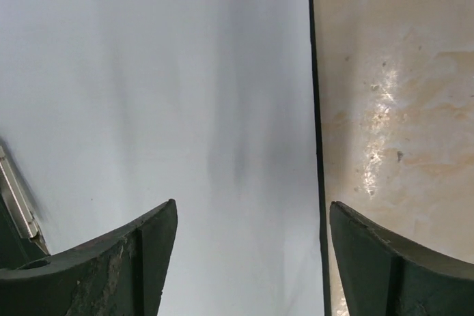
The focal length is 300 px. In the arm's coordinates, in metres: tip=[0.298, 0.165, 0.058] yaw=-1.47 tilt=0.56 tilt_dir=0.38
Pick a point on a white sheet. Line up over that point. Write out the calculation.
White sheet: pixel (142, 95)
Spot straight below the gripper: (264, 176)
Offset right in the picture ≈ -0.076 m
Offset up in the picture ≈ 0.049 m
Picture right, in the arm's axes = (cos(yaw), sin(yaw)) = (cos(-1.47), sin(-1.47)) = (0.101, -0.995)
Picture up, in the arm's axes = (-sin(yaw), cos(yaw)) = (0.995, 0.101)
Move = offset right × picture right + offset up × picture up = -0.076 × (0.101, -0.995) + 0.049 × (0.995, 0.101) = (0.041, 0.081) m
Target = tip + move = (0.298, 0.165) + (0.041, 0.081) = (0.339, 0.246) m
Length of the move = √(0.041² + 0.081²) = 0.091 m
Lined up before moving (within 0.02 m)? 0.091 ≥ 0.02, so no
